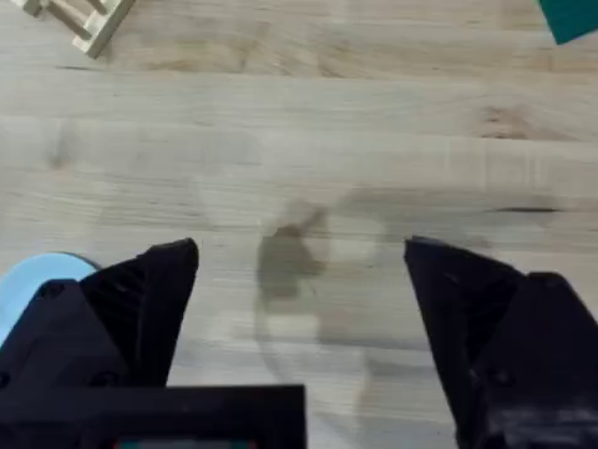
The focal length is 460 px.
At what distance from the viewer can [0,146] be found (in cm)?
40.2

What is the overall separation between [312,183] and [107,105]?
0.192 meters

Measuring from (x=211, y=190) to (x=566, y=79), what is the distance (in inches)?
12.17

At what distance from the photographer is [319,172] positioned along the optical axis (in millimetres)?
385

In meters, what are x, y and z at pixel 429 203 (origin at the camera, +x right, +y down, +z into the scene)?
(0.108, -0.017, 0.379)

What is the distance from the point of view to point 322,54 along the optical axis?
1.264 ft

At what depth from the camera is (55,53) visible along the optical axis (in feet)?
1.310

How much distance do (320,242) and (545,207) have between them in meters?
0.186

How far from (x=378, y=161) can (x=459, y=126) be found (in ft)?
0.239

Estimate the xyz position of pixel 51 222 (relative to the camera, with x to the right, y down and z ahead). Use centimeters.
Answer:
(-21.6, -0.2, 39.8)

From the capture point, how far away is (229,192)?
389 millimetres

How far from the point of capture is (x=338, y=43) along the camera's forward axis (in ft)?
1.262

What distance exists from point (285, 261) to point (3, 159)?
0.267m

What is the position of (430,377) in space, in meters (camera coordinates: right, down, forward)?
(0.108, 0.126, 0.378)

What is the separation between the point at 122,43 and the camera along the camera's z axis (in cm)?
39.6

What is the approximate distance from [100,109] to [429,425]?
38.8cm

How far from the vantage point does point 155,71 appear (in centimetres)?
39.4

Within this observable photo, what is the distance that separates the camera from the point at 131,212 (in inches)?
15.52
